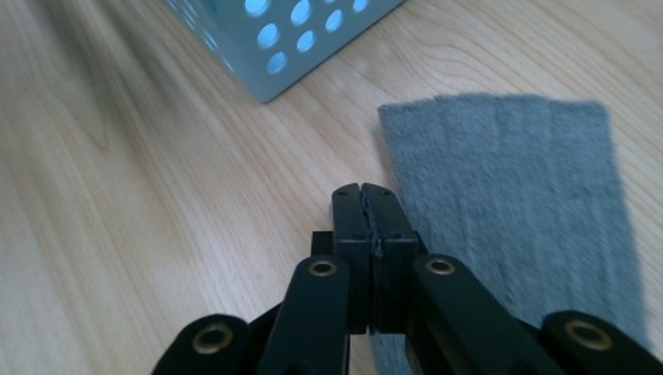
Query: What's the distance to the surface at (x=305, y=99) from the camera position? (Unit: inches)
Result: 6.1 in
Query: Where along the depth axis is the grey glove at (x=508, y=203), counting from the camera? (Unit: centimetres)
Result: 13.3 cm
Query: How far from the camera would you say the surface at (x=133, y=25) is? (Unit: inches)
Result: 6.9 in
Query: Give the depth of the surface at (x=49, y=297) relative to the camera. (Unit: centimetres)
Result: 13.7 cm
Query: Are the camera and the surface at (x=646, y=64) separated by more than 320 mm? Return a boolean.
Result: false
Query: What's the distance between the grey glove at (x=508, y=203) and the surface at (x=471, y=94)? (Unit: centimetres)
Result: 5.1 cm
